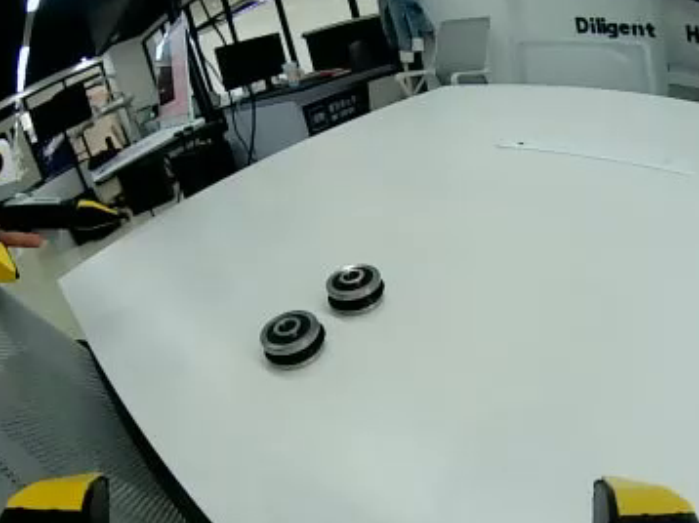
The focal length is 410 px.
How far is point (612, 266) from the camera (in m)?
0.270
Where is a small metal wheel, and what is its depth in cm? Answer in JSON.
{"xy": [291, 338], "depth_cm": 26.6}
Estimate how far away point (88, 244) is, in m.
3.369
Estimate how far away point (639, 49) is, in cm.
78.3
